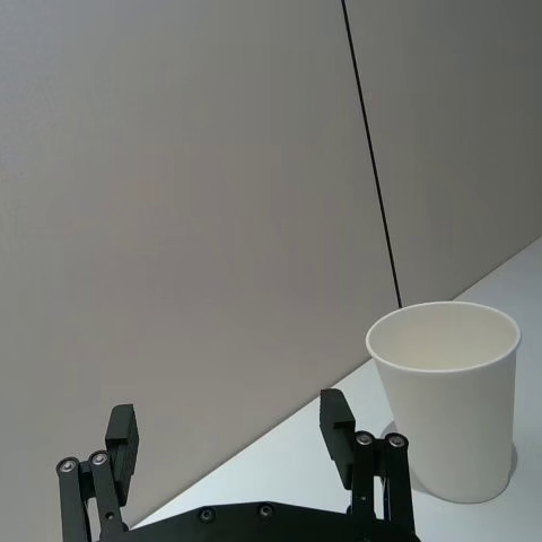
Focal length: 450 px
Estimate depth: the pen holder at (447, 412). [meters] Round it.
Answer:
0.25 meters
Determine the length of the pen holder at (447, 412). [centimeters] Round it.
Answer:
13 centimeters
